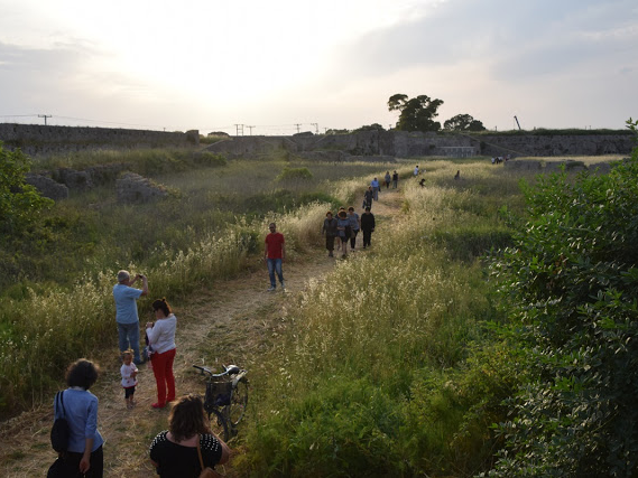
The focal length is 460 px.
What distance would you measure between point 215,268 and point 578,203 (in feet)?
27.3

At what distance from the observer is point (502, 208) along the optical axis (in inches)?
160

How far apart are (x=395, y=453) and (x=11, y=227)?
11.8m

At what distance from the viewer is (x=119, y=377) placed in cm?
651

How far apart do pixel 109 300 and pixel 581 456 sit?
285 inches

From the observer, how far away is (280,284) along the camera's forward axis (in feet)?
34.6

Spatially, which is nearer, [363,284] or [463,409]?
[463,409]

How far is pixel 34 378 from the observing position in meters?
6.02

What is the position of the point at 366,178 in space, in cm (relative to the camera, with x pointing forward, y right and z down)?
(2732, 277, -356)

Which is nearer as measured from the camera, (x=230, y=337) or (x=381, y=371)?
(x=381, y=371)

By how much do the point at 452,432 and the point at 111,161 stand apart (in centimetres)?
2712

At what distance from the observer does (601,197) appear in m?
3.40

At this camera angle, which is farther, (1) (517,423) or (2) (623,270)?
(1) (517,423)

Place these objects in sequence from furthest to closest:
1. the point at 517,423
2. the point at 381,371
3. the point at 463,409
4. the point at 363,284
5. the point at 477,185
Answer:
the point at 477,185 → the point at 363,284 → the point at 381,371 → the point at 463,409 → the point at 517,423

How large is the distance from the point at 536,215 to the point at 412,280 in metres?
4.51

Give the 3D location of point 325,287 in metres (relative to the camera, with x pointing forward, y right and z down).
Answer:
(8.94, 0.13, 0.93)

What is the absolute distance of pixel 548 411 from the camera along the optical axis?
310 cm

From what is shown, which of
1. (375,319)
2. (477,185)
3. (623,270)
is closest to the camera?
(623,270)

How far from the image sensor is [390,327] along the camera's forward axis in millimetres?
6607

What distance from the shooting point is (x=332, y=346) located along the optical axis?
20.2ft

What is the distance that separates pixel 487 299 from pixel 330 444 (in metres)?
4.47

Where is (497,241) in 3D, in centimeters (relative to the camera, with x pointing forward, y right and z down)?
(1187, 455, 6)

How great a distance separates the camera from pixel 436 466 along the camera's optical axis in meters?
3.86
